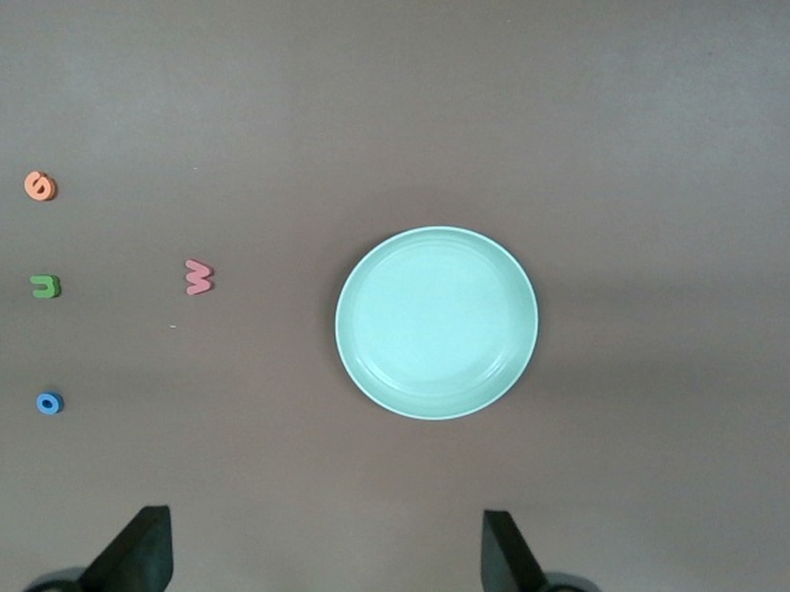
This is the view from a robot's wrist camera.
Question: Still short of the pale mint-green plate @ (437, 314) after the jaws advance 70 centimeters straight ahead?
A. Yes
B. No
Answer: B

Question: Before approaching the pale mint-green plate, how far must I move horizontally and vertically to be lined up?
A. 9 centimeters left, 3 centimeters down
B. 9 centimeters left, 3 centimeters up
C. 9 centimeters right, 3 centimeters down
D. 9 centimeters right, 3 centimeters up
Answer: D

